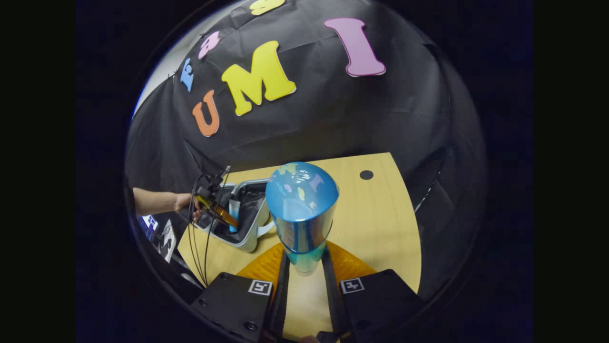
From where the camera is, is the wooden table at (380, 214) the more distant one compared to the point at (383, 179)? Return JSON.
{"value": false}

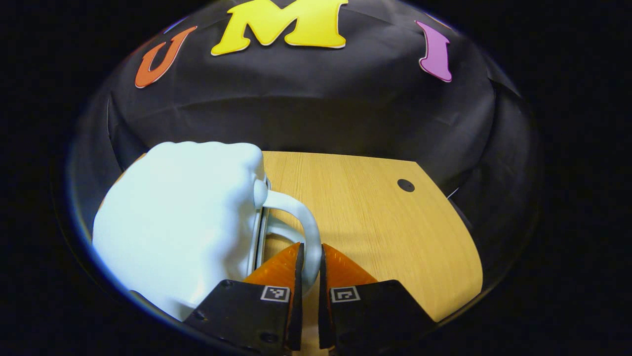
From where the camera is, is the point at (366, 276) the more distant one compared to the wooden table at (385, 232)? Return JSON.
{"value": false}

